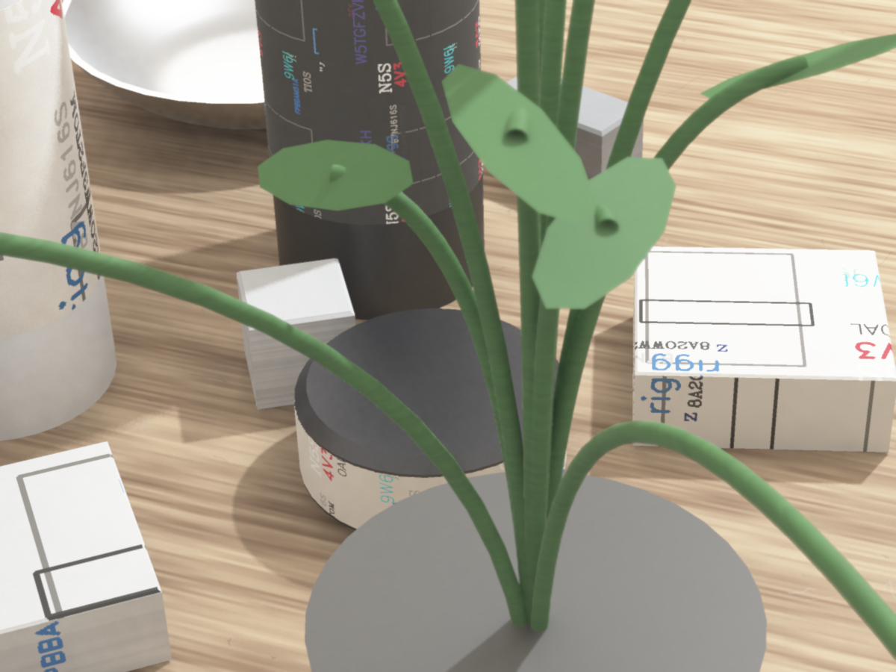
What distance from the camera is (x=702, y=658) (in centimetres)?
43.8

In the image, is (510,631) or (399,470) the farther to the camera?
(399,470)

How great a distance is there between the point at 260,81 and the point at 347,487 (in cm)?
29.5

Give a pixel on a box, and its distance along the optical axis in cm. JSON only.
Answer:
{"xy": [764, 348], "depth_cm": 64.0}

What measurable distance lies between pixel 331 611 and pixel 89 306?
0.236 m

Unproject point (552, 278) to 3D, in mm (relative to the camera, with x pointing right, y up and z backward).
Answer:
(16, 9, -316)

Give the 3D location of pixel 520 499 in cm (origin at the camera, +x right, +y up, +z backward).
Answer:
(1.5, -3.5, -42.8)

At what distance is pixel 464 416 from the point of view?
607 millimetres

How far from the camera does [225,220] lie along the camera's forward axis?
769mm

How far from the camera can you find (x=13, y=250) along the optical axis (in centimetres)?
34.7

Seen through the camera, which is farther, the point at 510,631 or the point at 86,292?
the point at 86,292

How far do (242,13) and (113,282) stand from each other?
20.7 cm

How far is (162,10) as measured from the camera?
88.8 cm

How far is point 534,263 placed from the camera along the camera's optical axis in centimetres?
37.8

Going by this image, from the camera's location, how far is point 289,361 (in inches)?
25.99

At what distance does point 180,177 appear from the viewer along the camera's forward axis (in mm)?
797

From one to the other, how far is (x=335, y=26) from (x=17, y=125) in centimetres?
10.9

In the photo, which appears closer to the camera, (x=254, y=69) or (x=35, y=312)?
(x=35, y=312)
